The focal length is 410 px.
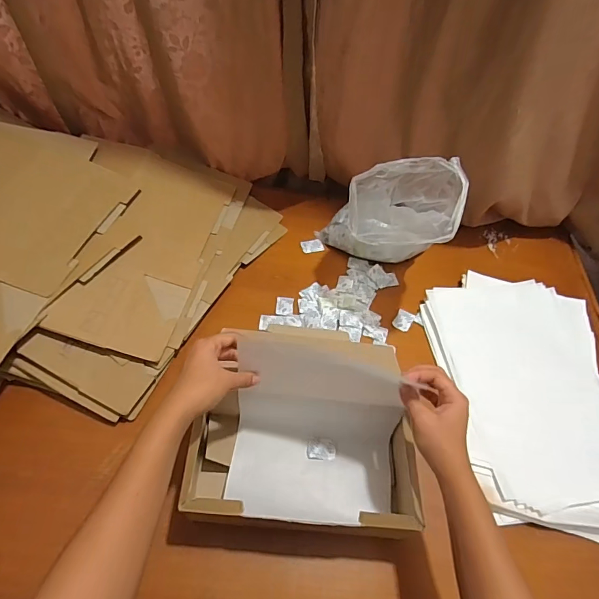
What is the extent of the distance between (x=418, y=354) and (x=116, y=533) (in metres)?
0.499

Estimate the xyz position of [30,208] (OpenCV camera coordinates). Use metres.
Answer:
(-0.437, -0.148, 0.666)

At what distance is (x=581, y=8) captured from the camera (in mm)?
520

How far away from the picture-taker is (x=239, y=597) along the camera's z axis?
0.486 m

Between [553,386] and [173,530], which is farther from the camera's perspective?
[553,386]

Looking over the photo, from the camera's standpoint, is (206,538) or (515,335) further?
(515,335)

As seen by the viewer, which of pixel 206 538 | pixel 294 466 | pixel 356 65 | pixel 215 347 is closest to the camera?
pixel 215 347

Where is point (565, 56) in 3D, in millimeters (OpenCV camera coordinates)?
(367, -335, 563)

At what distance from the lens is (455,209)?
0.537 meters

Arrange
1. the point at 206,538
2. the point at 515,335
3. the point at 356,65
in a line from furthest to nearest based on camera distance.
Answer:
the point at 515,335 > the point at 356,65 > the point at 206,538

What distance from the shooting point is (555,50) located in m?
0.546

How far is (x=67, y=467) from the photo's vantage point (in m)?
0.536

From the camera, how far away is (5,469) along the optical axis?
1.754ft

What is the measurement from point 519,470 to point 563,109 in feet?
1.799

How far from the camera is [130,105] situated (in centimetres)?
80.3

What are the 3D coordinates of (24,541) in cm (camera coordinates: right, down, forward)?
(-32.8, 28.8, 48.7)

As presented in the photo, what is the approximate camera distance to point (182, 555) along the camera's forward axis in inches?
19.38

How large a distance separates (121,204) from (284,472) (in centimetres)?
51.3

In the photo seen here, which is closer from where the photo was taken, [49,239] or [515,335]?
[49,239]

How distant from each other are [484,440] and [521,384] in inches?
5.17

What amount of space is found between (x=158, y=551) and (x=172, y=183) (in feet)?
1.958

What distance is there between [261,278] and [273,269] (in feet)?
0.103

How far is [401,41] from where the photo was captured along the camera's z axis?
0.608 m
